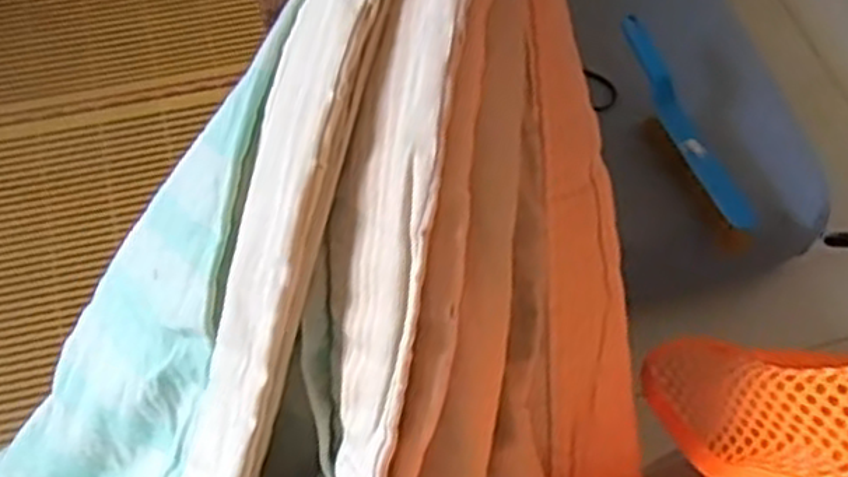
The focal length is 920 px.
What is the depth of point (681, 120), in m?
1.195
